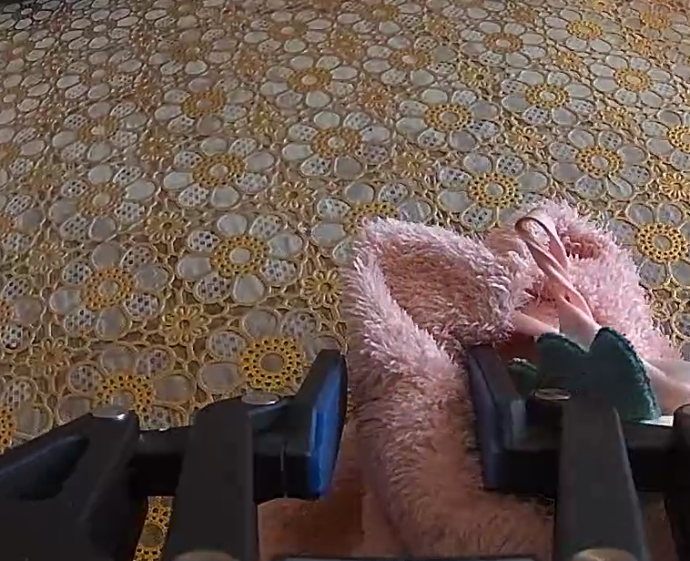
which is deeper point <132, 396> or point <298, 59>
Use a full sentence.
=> Comparing point <132, 396> with point <298, 59>, the object at greater depth is point <298, 59>.
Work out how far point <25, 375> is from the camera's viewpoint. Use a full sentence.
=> The depth of point <25, 375> is 21.3 centimetres.
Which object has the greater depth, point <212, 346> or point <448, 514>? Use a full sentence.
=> Of point <212, 346> and point <448, 514>, the one sitting further away is point <212, 346>.
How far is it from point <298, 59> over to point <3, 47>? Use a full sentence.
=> distance from point <298, 59> to point <3, 47> is roughly 17.8 centimetres
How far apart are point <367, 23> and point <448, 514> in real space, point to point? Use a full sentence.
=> The real-world distance between point <367, 23> and point <448, 514> is approximately 27.5 centimetres.
